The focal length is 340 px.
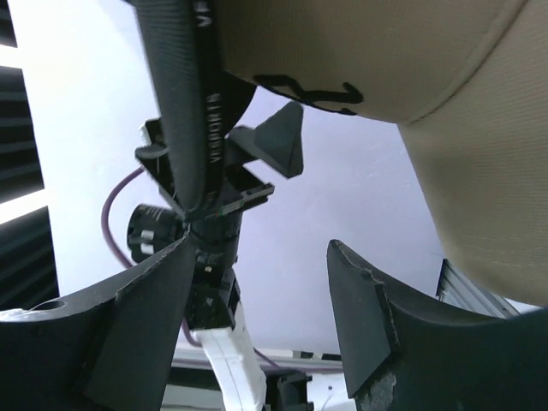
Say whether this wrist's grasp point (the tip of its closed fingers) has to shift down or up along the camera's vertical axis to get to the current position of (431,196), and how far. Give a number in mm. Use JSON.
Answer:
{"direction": "up", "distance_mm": 23}

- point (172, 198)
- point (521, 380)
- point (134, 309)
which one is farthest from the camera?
point (172, 198)

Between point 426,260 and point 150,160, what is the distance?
0.67 metres

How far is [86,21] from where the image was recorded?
0.63 metres

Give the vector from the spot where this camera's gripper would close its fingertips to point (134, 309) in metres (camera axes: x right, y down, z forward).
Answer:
(-0.030, 0.009, -0.062)

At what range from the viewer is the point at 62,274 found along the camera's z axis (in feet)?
2.67

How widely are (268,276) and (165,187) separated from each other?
544 millimetres

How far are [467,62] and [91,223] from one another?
822 mm

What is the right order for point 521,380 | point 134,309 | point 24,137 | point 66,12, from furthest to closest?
point 24,137, point 66,12, point 134,309, point 521,380

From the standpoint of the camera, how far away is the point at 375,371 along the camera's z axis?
0.281 feet

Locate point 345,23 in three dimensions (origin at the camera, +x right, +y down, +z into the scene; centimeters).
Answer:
(2.0, -5.1, 9.1)

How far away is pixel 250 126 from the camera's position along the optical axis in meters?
0.69

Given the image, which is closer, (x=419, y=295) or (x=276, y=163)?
(x=419, y=295)

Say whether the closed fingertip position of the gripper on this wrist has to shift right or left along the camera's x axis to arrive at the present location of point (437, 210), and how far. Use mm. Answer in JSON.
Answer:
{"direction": "right", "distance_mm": 77}

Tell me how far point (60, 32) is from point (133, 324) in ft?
2.51

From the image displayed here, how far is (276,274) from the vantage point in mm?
798

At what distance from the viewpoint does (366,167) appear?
0.71 metres

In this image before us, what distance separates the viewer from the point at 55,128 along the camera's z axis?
2.295 ft

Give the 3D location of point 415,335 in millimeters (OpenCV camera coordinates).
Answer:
(27, 24, 63)

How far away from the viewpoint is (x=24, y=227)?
83.86 inches

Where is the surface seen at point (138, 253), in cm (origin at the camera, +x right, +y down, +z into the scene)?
(-15.6, 5.0, 38.3)

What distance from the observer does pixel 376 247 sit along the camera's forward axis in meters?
0.76

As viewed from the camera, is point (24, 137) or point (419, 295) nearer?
point (419, 295)

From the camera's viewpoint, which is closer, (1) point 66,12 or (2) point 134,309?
(2) point 134,309

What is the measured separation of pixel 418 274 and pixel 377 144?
323mm

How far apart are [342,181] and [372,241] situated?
157mm

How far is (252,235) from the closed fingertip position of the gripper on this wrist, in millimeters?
623
